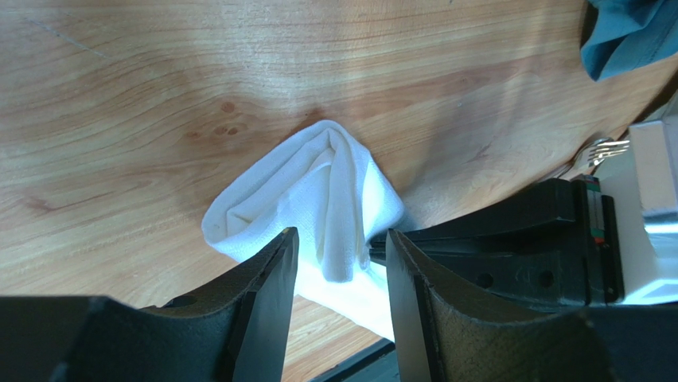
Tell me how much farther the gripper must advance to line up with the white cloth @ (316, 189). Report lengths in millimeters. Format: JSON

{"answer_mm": 32}

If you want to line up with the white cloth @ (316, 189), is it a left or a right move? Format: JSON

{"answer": "left"}

